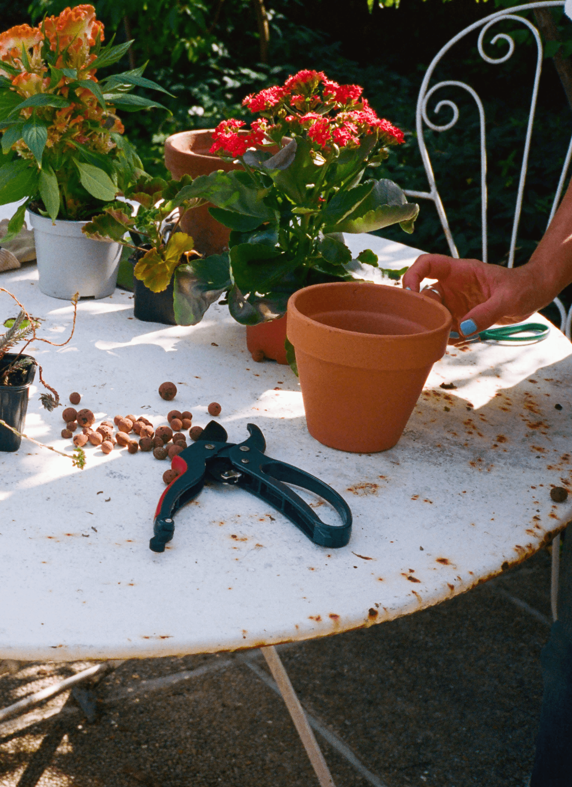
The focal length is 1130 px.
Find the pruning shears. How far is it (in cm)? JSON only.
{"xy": [251, 479], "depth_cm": 96.2}
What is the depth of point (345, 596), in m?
0.86
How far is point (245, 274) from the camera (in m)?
1.12
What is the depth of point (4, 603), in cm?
82.0
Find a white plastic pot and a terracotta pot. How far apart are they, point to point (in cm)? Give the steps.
White plastic pot: at (73, 260), depth ≈ 127.1 cm
Terracotta pot: at (363, 359), depth ≈ 97.9 cm
Offset in the image plane ≈ 32.9 cm
Depth offset = 127.1 − 97.9 = 29.2 cm
Straight-line distance = √(offset in the image plane² + depth offset²) = √(32.9² + 29.2²) = 44.0 cm
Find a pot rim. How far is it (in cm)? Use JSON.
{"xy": [363, 333], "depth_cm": 103.1}
